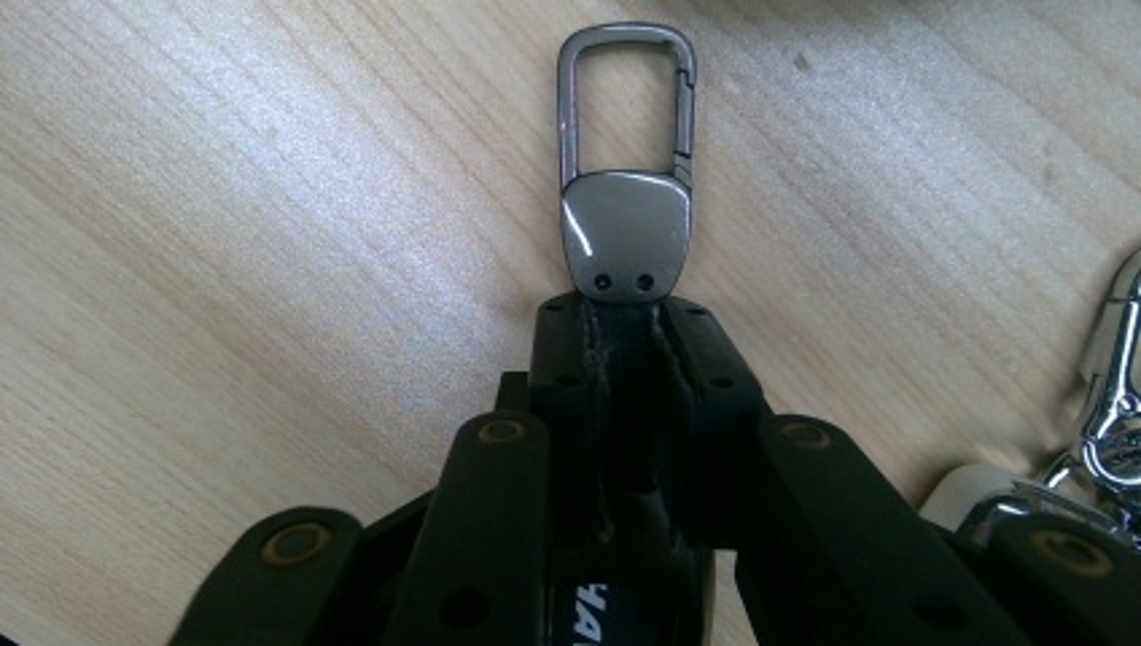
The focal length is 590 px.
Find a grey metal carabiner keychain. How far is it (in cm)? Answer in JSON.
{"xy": [628, 208], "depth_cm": 8.0}
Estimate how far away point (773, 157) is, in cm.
9.7
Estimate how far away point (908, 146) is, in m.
0.096
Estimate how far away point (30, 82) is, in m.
0.095
